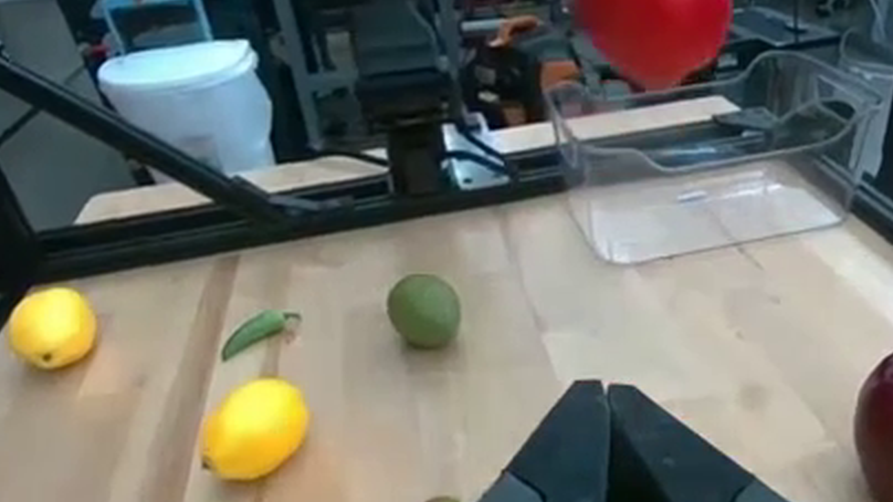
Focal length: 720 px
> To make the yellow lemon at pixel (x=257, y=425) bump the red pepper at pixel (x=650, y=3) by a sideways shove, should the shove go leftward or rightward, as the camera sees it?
rightward
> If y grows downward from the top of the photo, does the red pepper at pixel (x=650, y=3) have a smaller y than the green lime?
yes
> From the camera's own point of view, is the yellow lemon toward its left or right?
left
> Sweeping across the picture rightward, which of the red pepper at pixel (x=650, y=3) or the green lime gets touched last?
the red pepper
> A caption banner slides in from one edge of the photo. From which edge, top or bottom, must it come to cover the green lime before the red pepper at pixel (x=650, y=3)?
bottom
